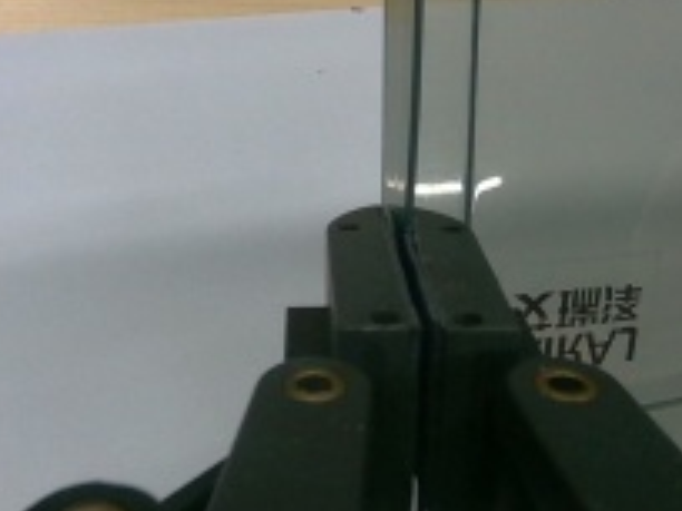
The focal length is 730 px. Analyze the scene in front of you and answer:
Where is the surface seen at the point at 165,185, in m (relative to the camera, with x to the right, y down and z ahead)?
(-0.042, -0.017, 0.172)

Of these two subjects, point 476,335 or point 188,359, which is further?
point 188,359

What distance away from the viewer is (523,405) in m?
0.069

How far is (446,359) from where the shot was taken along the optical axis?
0.079 m

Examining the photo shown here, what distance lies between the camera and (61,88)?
0.176 metres

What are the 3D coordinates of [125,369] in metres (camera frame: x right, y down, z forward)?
(-0.045, 0.024, 0.152)

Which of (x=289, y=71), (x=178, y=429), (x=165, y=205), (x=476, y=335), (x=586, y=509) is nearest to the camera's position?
(x=586, y=509)

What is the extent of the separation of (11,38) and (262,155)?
70mm

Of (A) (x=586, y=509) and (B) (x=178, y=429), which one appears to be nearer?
(A) (x=586, y=509)

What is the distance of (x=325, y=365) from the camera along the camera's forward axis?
7.7cm

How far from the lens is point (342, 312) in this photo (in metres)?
0.084

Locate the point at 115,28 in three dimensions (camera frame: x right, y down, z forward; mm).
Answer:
(-59, -60, 188)

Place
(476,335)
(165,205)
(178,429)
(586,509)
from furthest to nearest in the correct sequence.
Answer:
(165,205) > (178,429) > (476,335) > (586,509)

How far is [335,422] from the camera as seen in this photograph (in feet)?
0.221

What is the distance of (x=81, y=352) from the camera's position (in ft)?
0.495

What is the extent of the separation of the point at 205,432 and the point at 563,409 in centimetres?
9.8

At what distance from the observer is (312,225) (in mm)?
177

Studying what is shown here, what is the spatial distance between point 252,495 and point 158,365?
0.101 meters

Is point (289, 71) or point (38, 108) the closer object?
point (38, 108)

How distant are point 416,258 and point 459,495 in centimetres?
3.0

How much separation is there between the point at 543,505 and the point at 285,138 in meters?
0.137

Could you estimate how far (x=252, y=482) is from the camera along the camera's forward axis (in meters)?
0.059

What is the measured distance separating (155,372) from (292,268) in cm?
3.9
